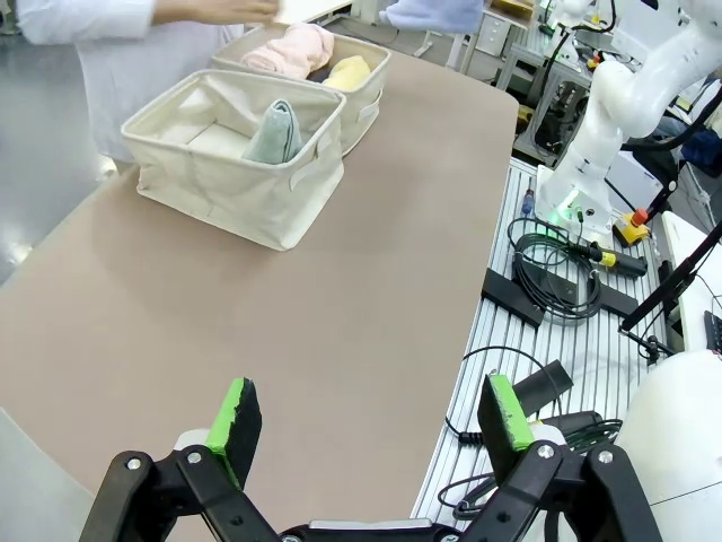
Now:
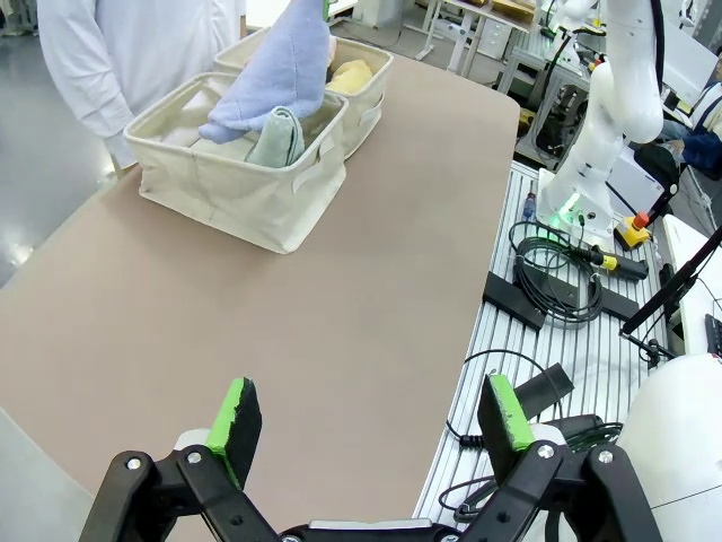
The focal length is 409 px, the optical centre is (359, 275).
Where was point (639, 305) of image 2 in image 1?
[638, 302]
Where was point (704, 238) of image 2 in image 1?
[703, 235]
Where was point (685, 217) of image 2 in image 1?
[684, 214]
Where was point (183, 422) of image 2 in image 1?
[183, 422]
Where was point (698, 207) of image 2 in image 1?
[697, 204]
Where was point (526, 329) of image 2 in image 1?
[525, 325]
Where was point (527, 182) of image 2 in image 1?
[525, 178]
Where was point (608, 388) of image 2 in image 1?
[607, 385]
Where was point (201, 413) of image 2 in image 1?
[201, 413]
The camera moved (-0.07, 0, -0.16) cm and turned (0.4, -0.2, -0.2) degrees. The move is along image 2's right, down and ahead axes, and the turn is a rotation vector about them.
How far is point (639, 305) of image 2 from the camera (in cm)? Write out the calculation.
In image 1: (638, 302)
Lens distortion: too large to triangulate
Depth ≈ 81.1 cm
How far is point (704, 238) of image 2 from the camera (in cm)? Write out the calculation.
In image 1: (703, 235)
Lens distortion: too large to triangulate
Depth ≈ 94.5 cm
